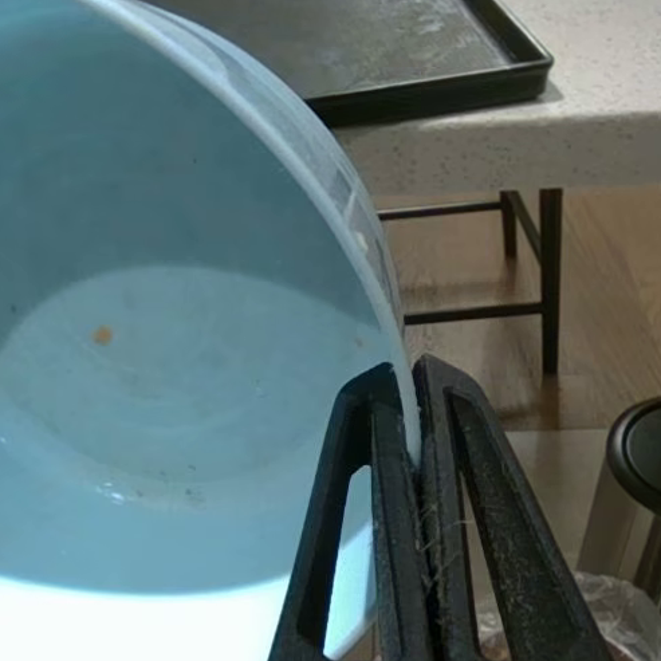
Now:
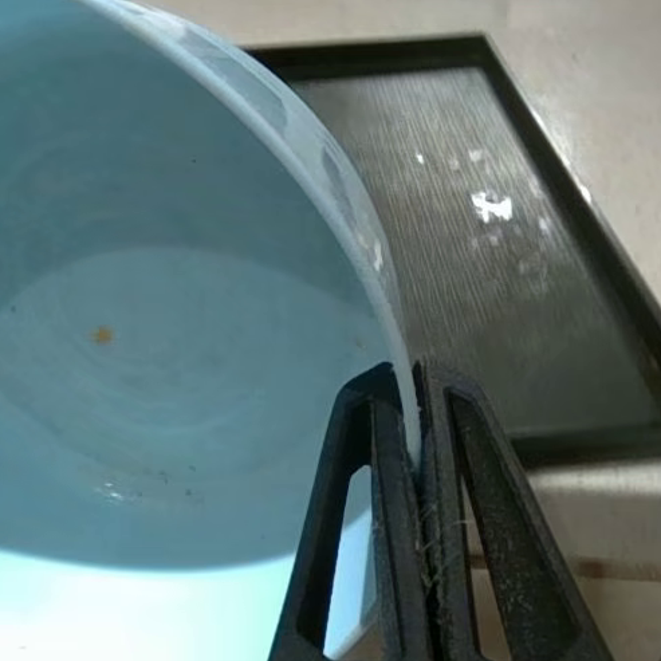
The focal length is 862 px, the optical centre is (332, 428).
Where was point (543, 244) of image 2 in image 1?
[438, 5]
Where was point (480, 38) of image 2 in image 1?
out of view
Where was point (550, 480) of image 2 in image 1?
[442, 115]
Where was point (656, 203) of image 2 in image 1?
out of view
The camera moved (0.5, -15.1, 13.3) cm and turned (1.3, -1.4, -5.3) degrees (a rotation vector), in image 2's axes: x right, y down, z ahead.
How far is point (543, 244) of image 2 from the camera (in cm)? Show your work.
Match in image 1: (438, 5)
Lens distortion: small
With the camera's turn undone = (438, 5) rotated by (-1.3, 1.4, 5.3) degrees = (496, 40)
Disparity in y = 40 - 244 = -204 px
Pixels from centre = 40 - 428 = -388 px
Depth = (focal length * move down - pixels from centre * move ahead) / disparity = (862 * (-15.1) - (-388) * 13.3) / (-204) = (-13016.2 - (-5160.4)) / (-204) = -7855.8 / (-204) = 38.5 cm
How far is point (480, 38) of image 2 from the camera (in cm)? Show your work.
Match in image 1: out of view, so can't triangulate
Depth: about 52.3 cm
